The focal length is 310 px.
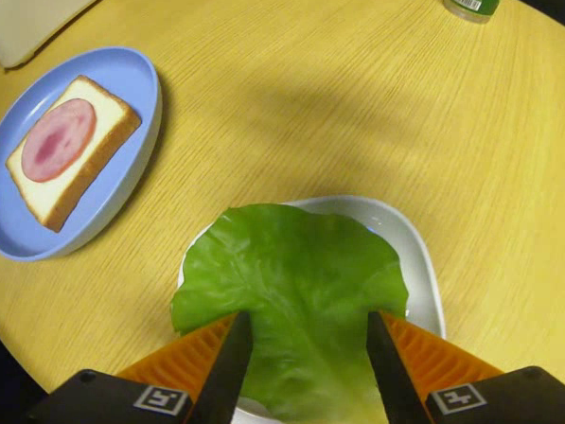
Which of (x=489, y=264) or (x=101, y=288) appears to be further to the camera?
(x=101, y=288)

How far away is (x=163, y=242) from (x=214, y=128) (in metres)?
0.101

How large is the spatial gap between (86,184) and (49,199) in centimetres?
3.4

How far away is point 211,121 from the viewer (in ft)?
0.724

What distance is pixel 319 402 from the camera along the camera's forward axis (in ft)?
0.426

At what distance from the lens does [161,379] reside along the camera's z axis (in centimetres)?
8.8

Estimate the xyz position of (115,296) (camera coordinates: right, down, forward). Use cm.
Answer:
(-11.8, 6.8, 18.8)

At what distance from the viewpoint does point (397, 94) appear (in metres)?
0.209

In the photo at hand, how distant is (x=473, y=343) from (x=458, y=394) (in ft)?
0.369

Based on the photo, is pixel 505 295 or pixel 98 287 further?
pixel 98 287

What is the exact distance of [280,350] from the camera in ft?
0.477

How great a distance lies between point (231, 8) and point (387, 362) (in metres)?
0.377

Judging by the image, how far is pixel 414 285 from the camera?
0.536ft

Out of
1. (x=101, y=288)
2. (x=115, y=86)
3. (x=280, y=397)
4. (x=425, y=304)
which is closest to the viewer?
(x=280, y=397)

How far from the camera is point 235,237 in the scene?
0.538ft

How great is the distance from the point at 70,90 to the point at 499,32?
0.440 metres

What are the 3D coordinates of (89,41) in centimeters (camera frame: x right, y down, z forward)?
(-26.0, -24.4, 28.2)

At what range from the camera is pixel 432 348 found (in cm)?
10.3

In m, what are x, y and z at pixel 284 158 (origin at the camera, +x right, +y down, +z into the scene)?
(0.001, -0.041, 0.204)

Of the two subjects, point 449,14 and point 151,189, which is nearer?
point 151,189

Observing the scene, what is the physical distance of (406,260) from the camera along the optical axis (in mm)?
169

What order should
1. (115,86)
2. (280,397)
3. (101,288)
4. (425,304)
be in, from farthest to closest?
1. (115,86)
2. (101,288)
3. (425,304)
4. (280,397)

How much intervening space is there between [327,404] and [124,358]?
0.140m
